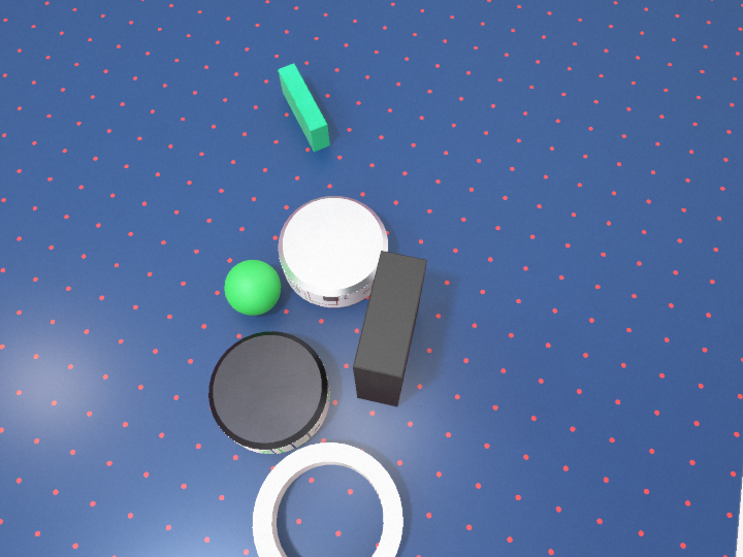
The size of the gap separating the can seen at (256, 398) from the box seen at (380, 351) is 20mm.
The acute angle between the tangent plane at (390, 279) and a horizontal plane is 0°.
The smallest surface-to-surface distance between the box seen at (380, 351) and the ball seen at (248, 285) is 75mm.
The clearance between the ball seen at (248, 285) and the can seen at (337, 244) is 5mm.
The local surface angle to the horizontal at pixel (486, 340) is 0°.
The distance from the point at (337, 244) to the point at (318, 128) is 108mm.
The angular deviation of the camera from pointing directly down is 21°.
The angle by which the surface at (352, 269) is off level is 0°.
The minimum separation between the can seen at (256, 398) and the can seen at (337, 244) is 35mm.
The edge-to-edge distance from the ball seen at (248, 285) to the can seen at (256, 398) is 18mm.
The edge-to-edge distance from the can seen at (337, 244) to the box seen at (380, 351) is 8mm.
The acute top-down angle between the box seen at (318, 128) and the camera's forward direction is 25°.
